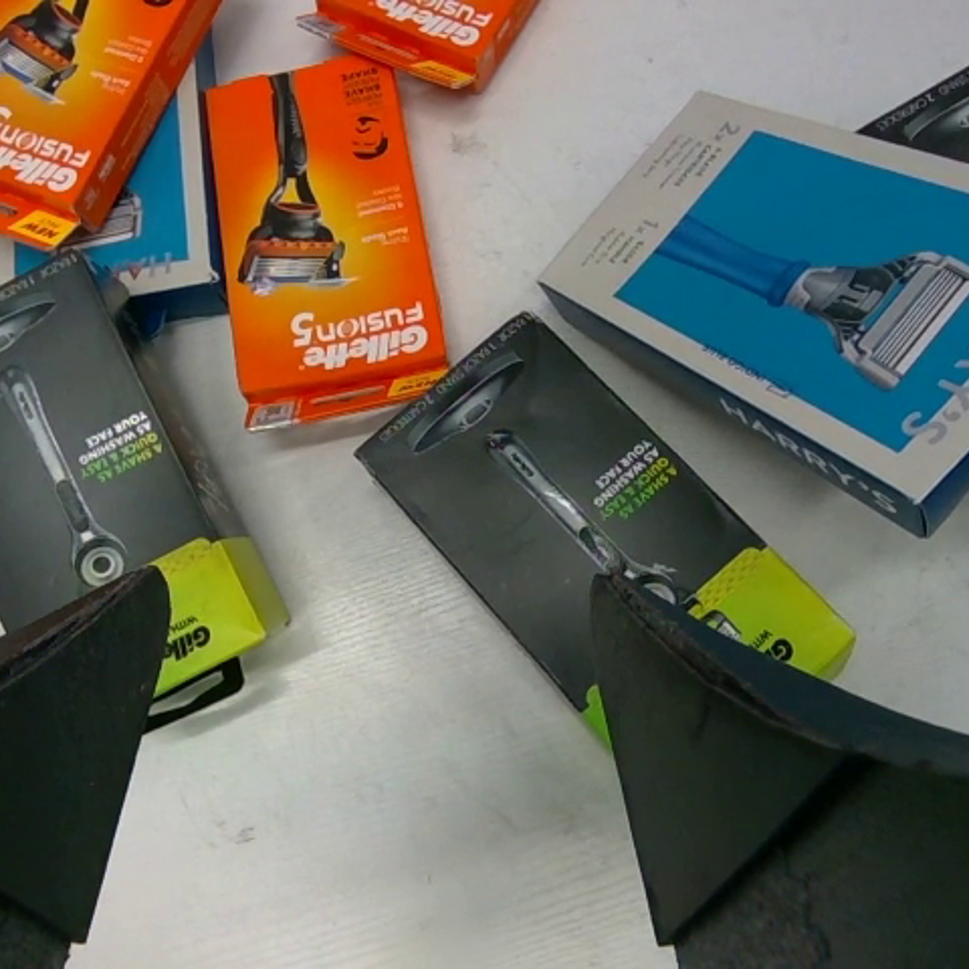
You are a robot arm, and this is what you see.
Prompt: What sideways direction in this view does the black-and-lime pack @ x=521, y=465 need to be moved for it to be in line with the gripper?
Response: left

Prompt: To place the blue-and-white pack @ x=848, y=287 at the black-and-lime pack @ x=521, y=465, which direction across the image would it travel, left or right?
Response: left

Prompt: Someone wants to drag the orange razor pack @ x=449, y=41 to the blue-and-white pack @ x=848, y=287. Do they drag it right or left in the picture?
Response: right

